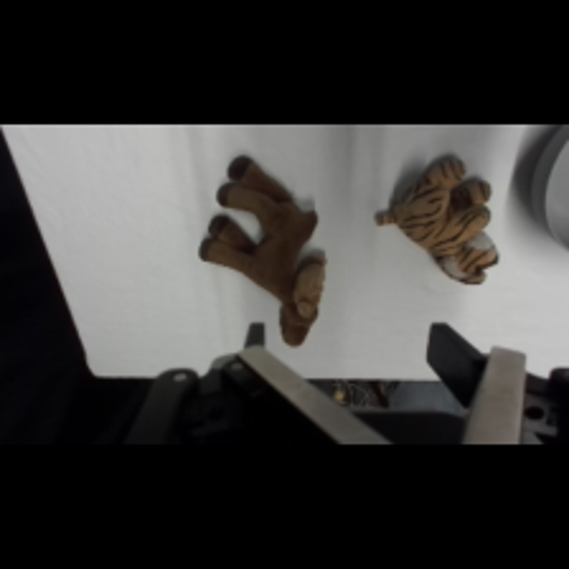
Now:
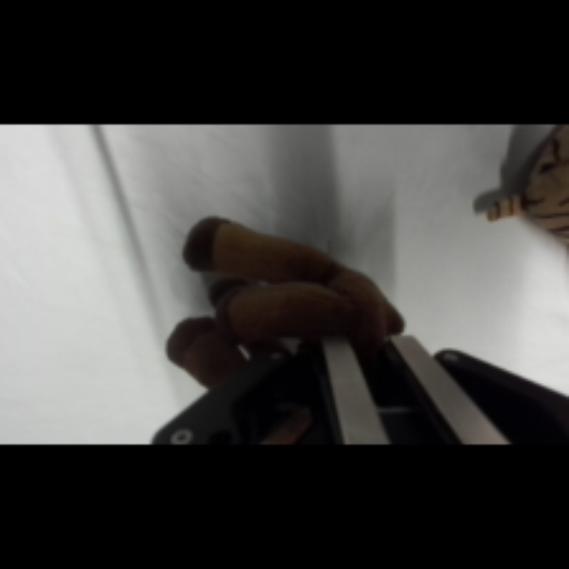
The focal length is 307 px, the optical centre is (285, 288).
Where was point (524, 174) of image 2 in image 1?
[400, 202]
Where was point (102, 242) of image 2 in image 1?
[179, 207]
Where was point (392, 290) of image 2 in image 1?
[327, 255]
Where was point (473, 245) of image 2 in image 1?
[373, 236]
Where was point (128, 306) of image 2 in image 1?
[186, 243]
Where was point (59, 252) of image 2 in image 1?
[156, 210]
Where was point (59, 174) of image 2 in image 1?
[164, 170]
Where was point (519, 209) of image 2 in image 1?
[393, 221]
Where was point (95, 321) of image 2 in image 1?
[167, 249]
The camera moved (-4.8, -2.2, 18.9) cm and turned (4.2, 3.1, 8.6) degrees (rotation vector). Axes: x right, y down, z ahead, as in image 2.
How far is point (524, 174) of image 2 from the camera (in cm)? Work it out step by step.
Same point in image 1: (400, 202)
Lens distortion: small
Without the rotation = (400, 202) rotated by (-4.2, -3.1, -8.6) degrees = (368, 213)
Parallax in x = 368 - 524 = -156 px
Pixels from centre = 368 - 285 = 83 px
Depth = (focal length × move right - pixels from centre × move ahead) / parallax = (307 × (-4.8) - 83 × 18.9) / (-156) = (-1473.6 - 1568.7) / (-156) = -3042.3 / (-156) = 19.5 cm
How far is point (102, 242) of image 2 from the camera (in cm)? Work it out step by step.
Same point in image 1: (179, 207)
Lens distortion: small
Without the rotation = (179, 207) rotated by (-4.2, -3.1, -8.6) degrees = (152, 247)
Parallax in x = 152 - 102 = 50 px
Pixels from centre = 152 - 285 = -133 px
Depth = (focal length × move right - pixels from centre × move ahead) / parallax = (307 × (-4.8) - (-133) × 18.9) / 50 = (-1473.6 - (-2513.7)) / 50 = 1040.1 / 50 = 20.8 cm
